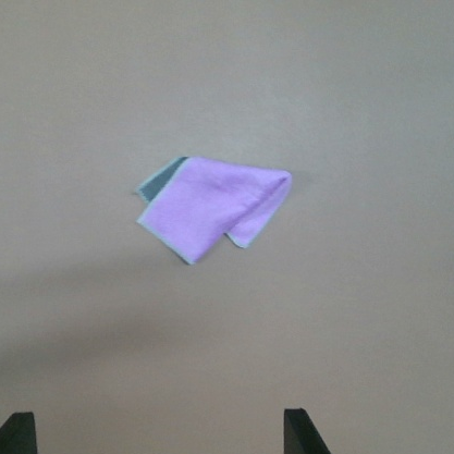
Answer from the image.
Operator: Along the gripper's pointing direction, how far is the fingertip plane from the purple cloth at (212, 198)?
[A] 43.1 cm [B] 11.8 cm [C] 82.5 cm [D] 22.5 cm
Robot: A
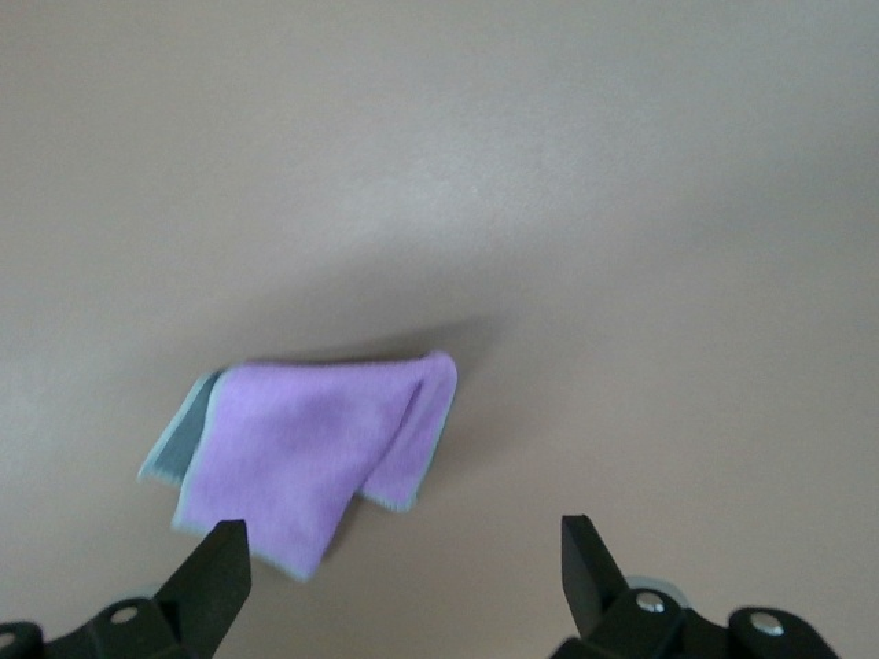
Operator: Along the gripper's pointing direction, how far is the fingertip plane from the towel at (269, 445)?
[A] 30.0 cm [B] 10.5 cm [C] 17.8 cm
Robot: C
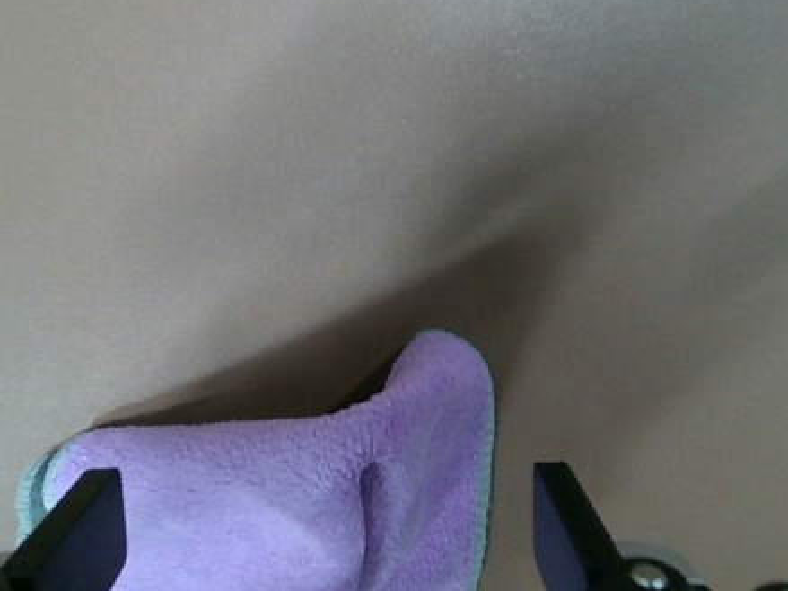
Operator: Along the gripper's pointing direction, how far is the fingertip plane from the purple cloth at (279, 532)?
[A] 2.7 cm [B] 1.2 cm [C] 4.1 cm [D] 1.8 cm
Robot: C
